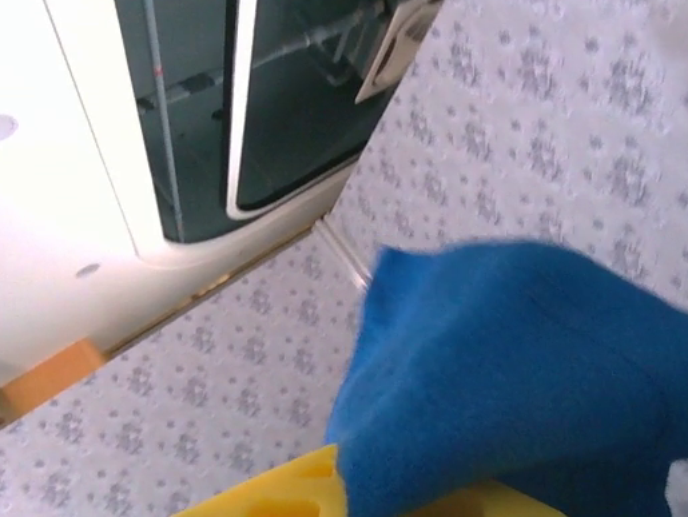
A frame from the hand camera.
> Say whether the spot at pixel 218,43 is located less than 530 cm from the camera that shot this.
yep
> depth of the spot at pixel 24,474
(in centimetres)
Roughly 74.7 cm from the viewpoint.
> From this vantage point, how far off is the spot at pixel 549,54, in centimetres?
Around 45.8 cm.
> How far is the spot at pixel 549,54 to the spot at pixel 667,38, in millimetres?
Around 100 mm, point to point.
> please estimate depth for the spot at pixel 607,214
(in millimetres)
I'd estimate 498 mm.
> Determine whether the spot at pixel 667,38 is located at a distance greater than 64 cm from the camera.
nope
